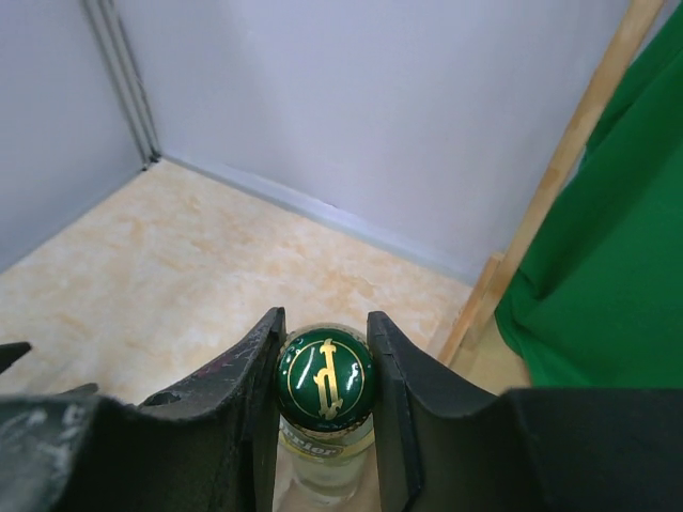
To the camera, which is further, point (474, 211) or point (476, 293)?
point (474, 211)

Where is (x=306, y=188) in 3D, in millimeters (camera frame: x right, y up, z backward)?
(-59, 112, -701)

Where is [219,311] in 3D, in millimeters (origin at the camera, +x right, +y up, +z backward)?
(-164, -75, -564)

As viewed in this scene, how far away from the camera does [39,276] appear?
59.1 cm

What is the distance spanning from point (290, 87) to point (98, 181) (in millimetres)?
416

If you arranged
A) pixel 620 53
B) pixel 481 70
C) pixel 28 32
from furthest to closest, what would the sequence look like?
1. pixel 28 32
2. pixel 481 70
3. pixel 620 53

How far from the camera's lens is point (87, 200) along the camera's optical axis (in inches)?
29.27

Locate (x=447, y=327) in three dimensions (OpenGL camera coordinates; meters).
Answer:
(0.142, -0.096, -0.563)

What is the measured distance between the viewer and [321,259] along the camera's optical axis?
0.63 m

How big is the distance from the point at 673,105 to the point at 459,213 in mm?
303

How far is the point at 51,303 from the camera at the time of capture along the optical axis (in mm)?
562

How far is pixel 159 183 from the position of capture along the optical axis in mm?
733

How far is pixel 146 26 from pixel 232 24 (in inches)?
6.77

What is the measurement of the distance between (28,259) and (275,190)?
38.4cm

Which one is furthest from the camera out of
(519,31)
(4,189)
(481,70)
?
(4,189)

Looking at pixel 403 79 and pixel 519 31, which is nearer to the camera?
pixel 519 31

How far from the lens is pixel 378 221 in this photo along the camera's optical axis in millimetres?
671

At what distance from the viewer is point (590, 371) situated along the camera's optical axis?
18.32 inches

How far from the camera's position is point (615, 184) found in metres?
0.35

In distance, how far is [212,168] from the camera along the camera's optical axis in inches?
30.00

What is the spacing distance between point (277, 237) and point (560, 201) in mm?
402

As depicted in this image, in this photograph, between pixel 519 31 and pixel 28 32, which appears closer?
pixel 519 31

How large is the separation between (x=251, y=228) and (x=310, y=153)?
0.15 meters
